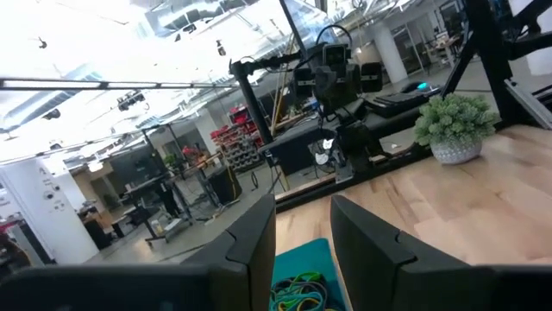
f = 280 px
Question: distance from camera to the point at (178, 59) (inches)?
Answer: about 165.1 inches

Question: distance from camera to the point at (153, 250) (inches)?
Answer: about 132.0 inches

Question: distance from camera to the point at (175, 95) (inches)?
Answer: about 171.0 inches

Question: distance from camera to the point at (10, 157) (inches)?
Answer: about 140.5 inches

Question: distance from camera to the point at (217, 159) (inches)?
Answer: about 153.0 inches

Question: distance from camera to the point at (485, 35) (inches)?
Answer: about 22.3 inches

